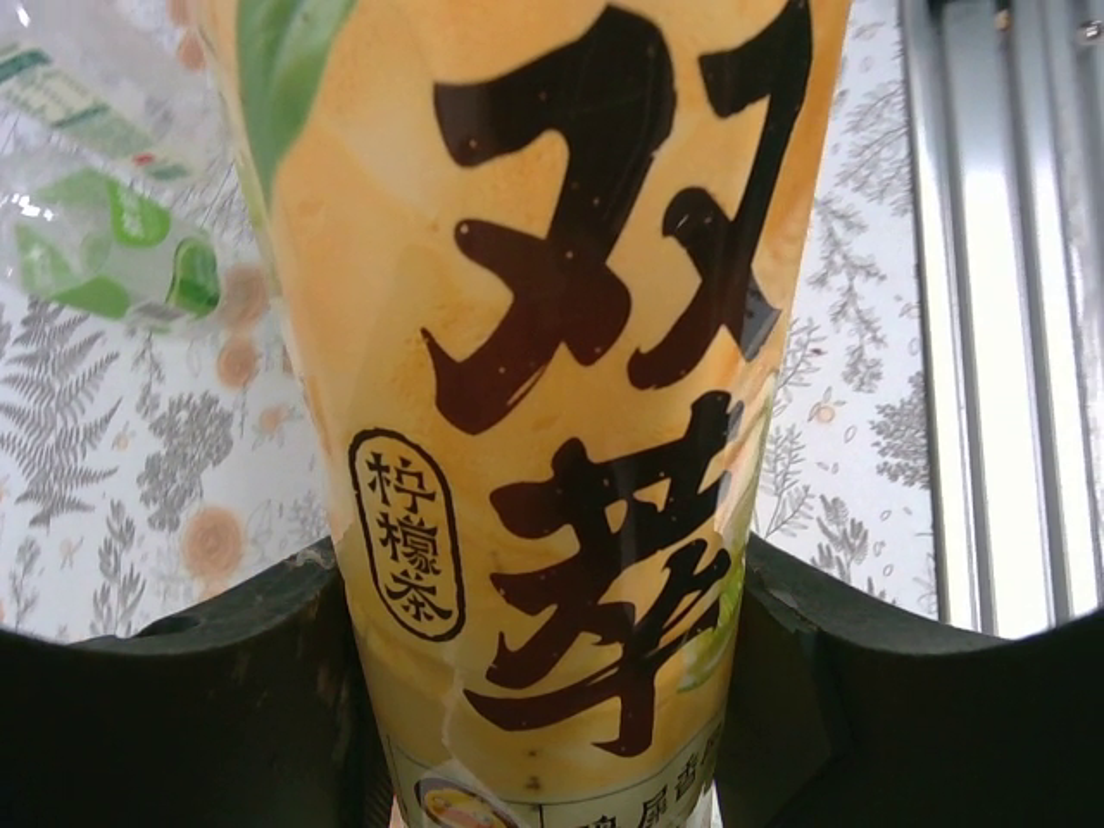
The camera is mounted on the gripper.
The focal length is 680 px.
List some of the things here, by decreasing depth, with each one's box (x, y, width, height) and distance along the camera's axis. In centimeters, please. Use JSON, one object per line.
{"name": "clear plastic bottle", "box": [0, 0, 228, 183], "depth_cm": 32.5}
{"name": "silver metal rail", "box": [900, 0, 204, 638], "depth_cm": 32.2}

